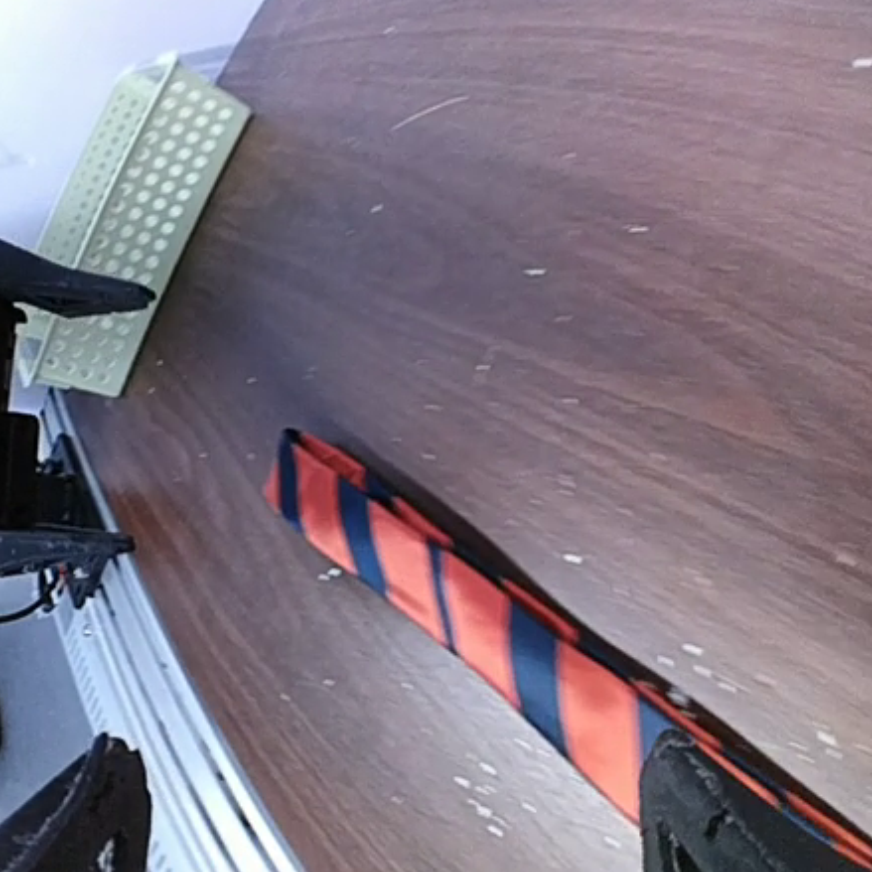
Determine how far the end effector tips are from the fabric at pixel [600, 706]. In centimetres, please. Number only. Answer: 12.2
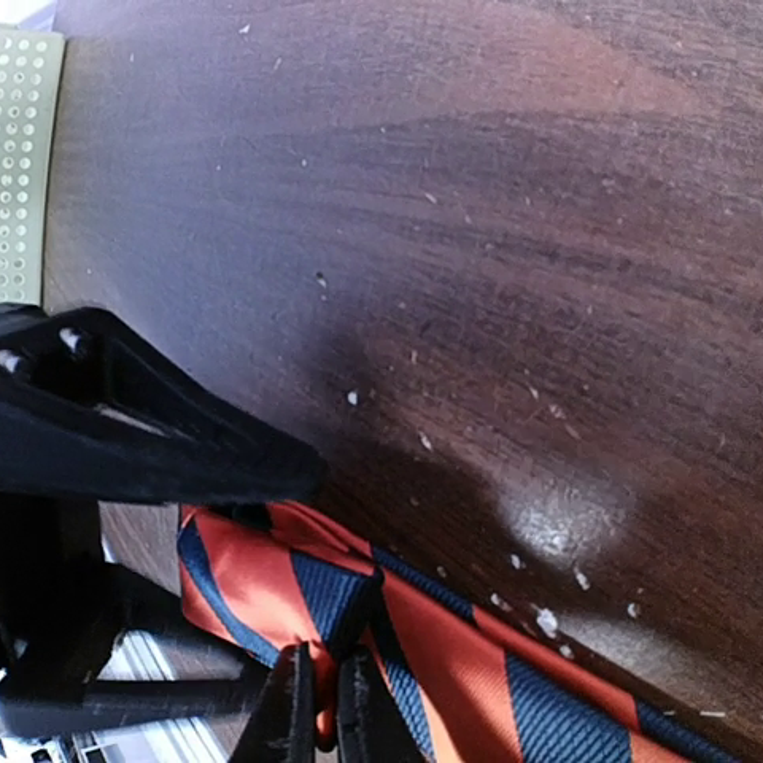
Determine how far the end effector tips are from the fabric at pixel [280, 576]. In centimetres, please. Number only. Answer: 2.0
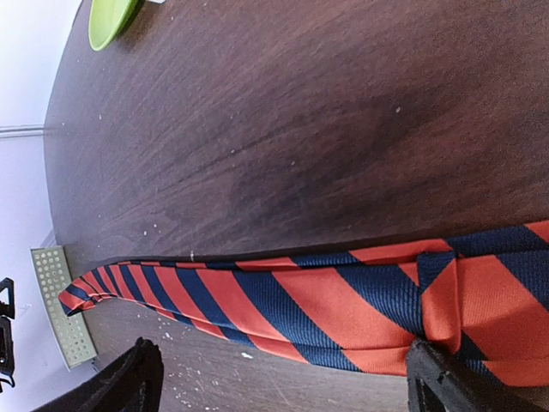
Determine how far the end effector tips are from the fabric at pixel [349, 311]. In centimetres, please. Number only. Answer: 3.0
